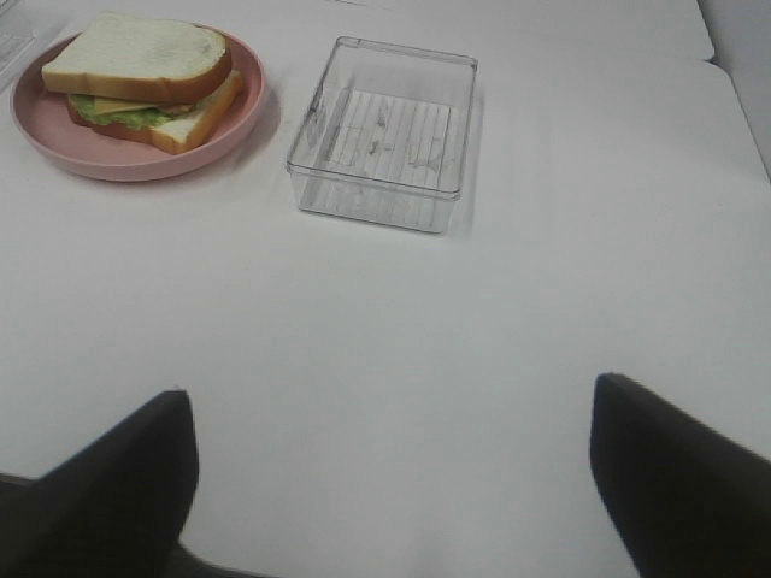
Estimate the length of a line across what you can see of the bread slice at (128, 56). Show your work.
Physical size: about 13.4 cm
Opposite edges: (64, 49), (230, 67)
Size in the image = sqrt((230 - 64)^2 + (67 - 49)^2) = 167 px
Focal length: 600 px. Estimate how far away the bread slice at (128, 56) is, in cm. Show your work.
Depth = focal length * physical size / size in the image = 600 * 13.4 / 167 = 48.1 cm
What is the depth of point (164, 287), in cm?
42.4
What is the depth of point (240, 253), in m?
0.448
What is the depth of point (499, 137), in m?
0.555
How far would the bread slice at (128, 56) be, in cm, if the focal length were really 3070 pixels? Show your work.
Depth = focal length * physical size / size in the image = 3070 * 13.4 / 167 = 246.3 cm
